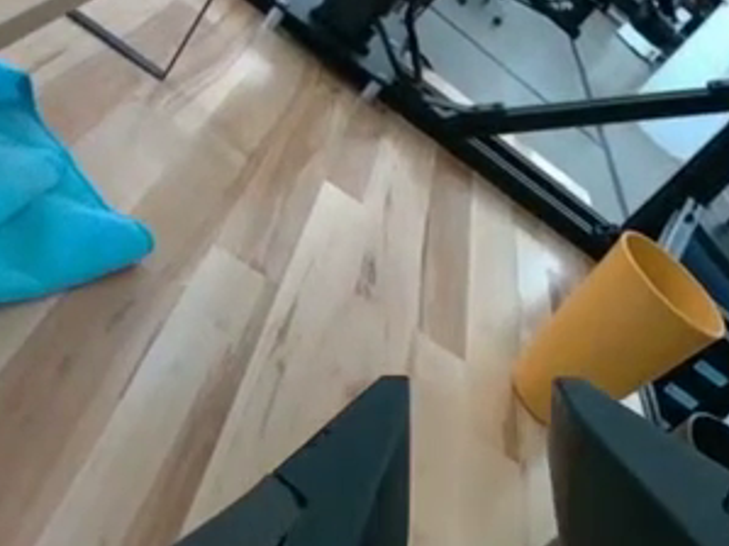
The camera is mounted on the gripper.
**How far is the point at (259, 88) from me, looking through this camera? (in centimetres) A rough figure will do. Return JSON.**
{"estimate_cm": 61}

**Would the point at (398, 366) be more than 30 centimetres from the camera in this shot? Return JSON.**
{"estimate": true}

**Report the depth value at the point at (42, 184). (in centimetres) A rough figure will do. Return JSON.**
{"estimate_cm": 36}

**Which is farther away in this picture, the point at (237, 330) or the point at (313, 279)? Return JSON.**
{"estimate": "point at (313, 279)"}

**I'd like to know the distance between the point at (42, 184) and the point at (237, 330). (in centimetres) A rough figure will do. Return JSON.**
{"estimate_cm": 11}

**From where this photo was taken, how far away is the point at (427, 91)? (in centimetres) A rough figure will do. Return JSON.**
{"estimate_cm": 76}

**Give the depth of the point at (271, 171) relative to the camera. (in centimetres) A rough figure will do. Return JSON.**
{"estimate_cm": 53}

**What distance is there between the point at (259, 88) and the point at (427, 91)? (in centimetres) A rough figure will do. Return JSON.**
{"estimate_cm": 21}

